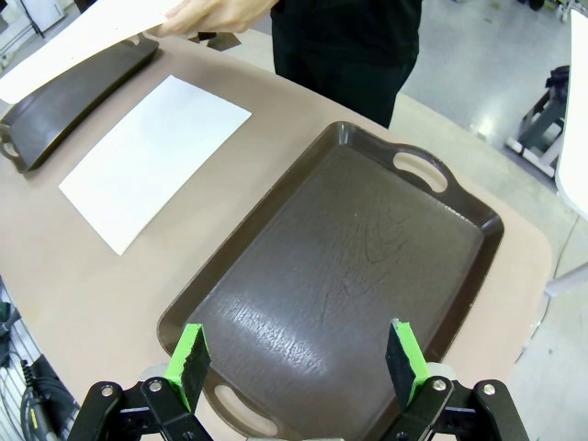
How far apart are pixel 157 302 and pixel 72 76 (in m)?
0.615

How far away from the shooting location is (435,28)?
207.3cm

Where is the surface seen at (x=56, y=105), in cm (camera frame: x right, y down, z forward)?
(-53.0, -28.0, 56.1)

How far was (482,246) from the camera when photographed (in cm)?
39.3

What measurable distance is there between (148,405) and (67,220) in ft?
1.617

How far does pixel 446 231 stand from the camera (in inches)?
16.05

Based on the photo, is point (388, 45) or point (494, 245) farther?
point (388, 45)

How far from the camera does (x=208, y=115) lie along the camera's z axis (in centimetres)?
50.6

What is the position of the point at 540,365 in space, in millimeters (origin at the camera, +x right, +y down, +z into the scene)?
(1137, 621, 1142)

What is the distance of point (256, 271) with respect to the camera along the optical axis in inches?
15.65

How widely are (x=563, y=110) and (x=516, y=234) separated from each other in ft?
5.077

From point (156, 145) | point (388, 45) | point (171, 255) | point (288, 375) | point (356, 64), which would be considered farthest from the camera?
point (356, 64)

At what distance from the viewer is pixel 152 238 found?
0.423 m

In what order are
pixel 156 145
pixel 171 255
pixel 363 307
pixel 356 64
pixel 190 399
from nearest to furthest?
1. pixel 190 399
2. pixel 363 307
3. pixel 171 255
4. pixel 156 145
5. pixel 356 64

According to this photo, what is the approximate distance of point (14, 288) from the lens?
404mm

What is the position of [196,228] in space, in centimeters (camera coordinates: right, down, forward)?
(-13.1, -0.4, 42.5)

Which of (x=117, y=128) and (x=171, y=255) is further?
(x=117, y=128)

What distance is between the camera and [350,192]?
0.434 metres

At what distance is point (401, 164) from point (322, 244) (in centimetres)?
16.6

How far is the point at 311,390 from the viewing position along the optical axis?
0.338m

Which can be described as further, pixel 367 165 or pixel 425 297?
pixel 367 165

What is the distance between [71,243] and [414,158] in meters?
0.529

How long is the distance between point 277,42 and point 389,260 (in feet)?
1.873
